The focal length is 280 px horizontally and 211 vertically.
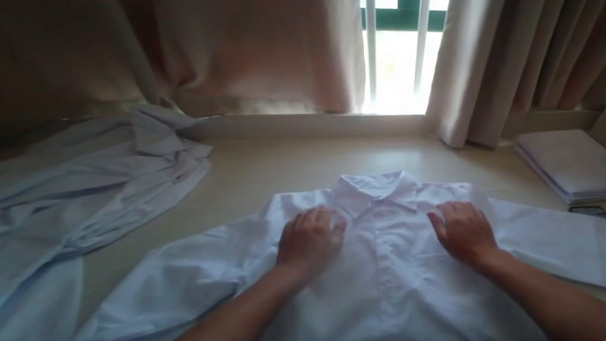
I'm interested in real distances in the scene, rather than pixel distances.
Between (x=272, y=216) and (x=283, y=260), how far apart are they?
5.87 inches

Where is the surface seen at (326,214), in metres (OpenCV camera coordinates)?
(0.042, 0.096, 0.505)

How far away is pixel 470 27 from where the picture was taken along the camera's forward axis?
17.36 inches

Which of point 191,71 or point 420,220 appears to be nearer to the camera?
point 420,220

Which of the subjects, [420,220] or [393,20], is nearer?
[420,220]

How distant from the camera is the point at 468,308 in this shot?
381mm

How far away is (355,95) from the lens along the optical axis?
30.65 inches

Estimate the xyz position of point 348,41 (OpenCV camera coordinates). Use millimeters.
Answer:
(90, -394, 600)

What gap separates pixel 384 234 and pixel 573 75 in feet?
2.469

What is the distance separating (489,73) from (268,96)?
594 millimetres

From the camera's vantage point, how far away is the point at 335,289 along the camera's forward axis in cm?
46.1

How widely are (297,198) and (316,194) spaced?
3.8cm

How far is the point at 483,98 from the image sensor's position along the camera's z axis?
1.762 feet

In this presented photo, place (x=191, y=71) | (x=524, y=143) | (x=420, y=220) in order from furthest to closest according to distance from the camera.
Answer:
(x=191, y=71) > (x=524, y=143) > (x=420, y=220)

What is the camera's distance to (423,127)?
0.710m

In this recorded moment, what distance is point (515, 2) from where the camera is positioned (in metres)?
0.358

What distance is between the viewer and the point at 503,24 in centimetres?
39.5

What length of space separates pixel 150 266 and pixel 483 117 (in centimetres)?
74.0

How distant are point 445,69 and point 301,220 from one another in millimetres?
524

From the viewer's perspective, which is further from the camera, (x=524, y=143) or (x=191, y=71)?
(x=191, y=71)

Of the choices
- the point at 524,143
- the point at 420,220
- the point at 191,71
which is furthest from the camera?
the point at 191,71

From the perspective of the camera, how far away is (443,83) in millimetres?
584

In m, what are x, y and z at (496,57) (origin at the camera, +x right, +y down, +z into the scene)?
(0.387, -0.310, 0.451)
